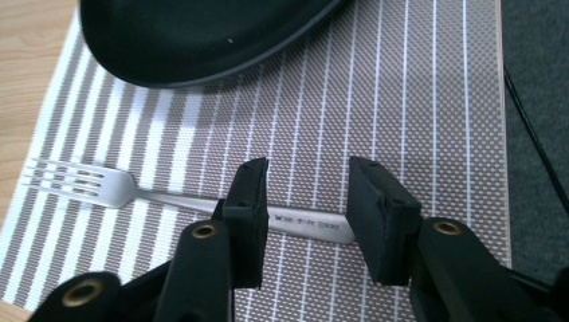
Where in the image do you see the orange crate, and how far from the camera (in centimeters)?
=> I don't see an orange crate.
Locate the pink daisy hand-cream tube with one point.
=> This photo doesn't show any pink daisy hand-cream tube.
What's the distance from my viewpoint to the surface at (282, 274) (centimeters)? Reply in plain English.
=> The surface at (282, 274) appears at a camera distance of 13.4 centimetres.
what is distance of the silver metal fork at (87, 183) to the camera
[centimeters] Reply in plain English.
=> The silver metal fork at (87, 183) sits 18.9 centimetres from the camera.
